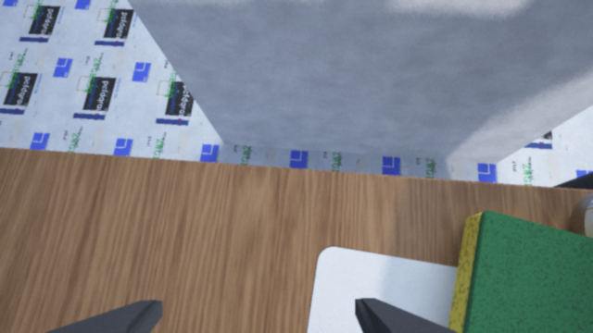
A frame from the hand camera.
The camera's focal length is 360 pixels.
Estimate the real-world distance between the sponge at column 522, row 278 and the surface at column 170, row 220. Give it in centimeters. 23.2
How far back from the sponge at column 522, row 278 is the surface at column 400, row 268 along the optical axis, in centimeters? 3.4
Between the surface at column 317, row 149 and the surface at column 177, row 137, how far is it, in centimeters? 44.7
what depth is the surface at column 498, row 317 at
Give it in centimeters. 20.4
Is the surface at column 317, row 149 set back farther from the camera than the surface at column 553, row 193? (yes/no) yes
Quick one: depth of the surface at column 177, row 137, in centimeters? 113.8
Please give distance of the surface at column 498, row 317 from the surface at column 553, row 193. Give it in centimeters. 10.7
